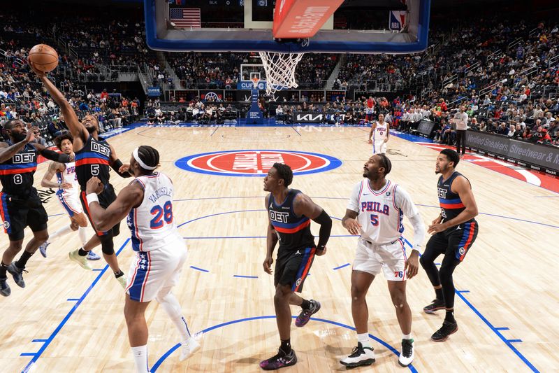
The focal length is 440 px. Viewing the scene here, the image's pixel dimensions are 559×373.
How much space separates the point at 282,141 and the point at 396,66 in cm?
1919

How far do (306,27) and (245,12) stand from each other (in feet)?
3.73

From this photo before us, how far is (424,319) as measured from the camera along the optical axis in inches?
185

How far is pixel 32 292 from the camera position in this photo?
17.2 ft

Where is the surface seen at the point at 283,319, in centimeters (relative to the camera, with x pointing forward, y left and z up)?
(374, -3, -112)

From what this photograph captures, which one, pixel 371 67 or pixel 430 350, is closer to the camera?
pixel 430 350

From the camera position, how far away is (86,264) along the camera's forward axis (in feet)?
18.9

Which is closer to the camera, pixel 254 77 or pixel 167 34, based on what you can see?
pixel 167 34

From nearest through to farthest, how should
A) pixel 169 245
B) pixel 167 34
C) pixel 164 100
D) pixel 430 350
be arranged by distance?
pixel 169 245, pixel 430 350, pixel 167 34, pixel 164 100

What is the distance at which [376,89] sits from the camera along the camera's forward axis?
3212 cm

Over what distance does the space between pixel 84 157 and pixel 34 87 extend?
24.3 m

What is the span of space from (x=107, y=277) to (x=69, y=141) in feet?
6.02

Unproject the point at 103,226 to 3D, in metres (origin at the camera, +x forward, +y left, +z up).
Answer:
(3.24, 1.29, -0.29)

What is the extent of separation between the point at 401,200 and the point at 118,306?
3302 millimetres

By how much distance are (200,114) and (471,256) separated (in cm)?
2332

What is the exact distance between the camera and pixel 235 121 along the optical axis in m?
28.2

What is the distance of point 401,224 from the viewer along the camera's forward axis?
12.6ft

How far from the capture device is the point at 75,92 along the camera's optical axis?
2769 cm

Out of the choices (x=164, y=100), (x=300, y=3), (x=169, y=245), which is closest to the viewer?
(x=169, y=245)

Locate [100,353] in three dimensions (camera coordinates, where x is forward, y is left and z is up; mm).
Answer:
(4059, 1638, -1526)

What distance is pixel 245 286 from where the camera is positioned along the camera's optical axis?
5.44 metres

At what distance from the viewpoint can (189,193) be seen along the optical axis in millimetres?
10031

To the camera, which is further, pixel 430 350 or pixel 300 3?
pixel 300 3
